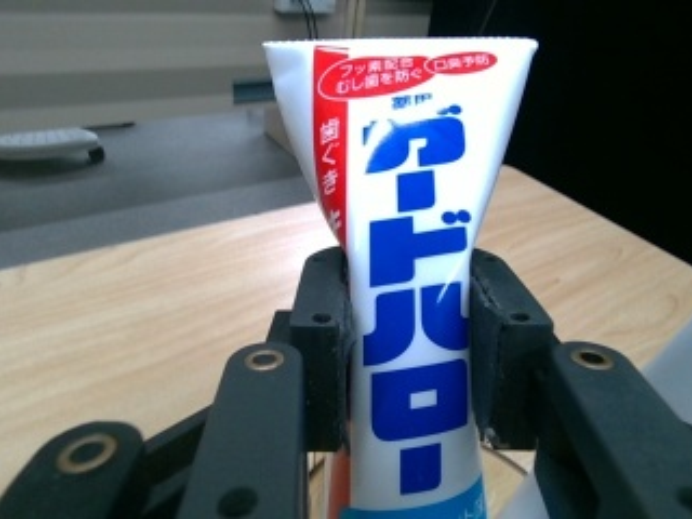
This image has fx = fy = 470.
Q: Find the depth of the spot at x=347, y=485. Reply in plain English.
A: The camera is separated from the spot at x=347, y=485 by 9.0 cm.
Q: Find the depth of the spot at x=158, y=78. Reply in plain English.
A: The camera is separated from the spot at x=158, y=78 by 117.5 cm.
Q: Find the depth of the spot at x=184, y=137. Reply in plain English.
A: The camera is separated from the spot at x=184, y=137 by 185.3 cm.
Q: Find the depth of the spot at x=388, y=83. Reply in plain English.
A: The camera is separated from the spot at x=388, y=83 by 8.4 cm.
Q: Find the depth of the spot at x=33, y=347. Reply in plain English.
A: The camera is separated from the spot at x=33, y=347 by 26.7 cm.
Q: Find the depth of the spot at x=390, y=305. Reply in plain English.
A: The camera is separated from the spot at x=390, y=305 by 8.7 cm.
